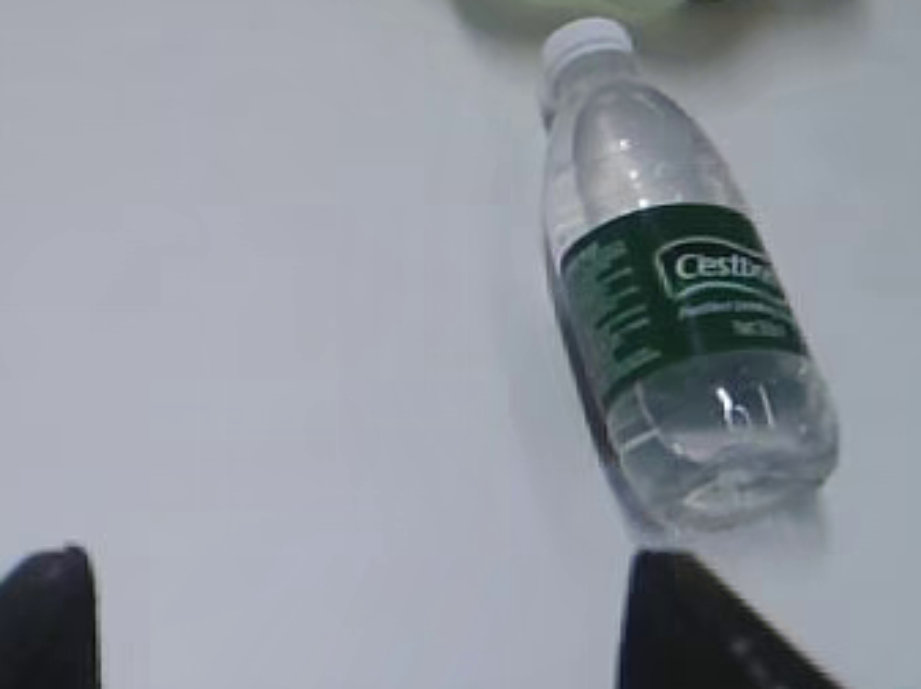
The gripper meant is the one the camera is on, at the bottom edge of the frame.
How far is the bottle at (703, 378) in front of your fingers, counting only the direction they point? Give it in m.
Something like 0.225 m.
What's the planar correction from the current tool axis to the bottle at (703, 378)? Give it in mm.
Aligning the claw with the bottle at (703, 378) in gripper coordinates takes 96 mm to the right and 75 mm down.
